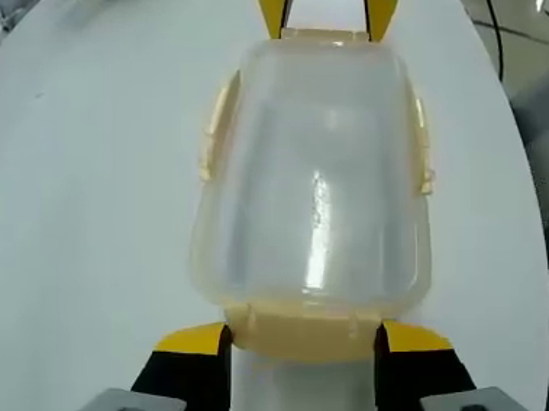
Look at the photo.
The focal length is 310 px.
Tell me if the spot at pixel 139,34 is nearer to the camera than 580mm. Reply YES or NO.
YES.

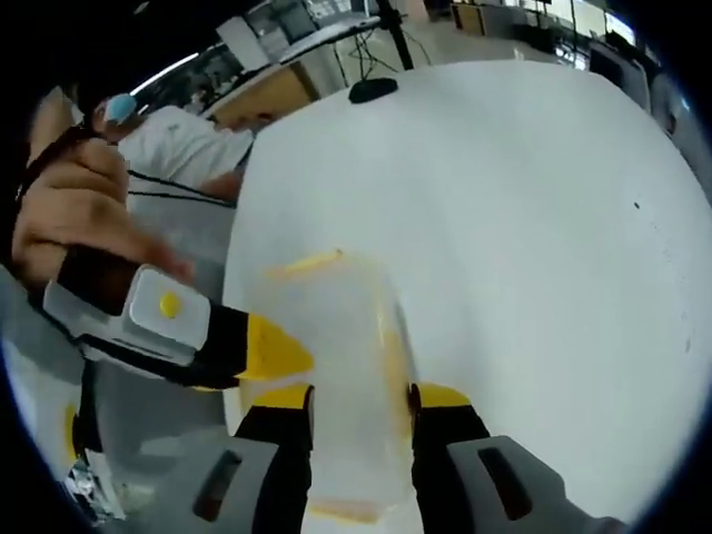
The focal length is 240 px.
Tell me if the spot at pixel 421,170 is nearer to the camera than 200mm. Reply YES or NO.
NO.

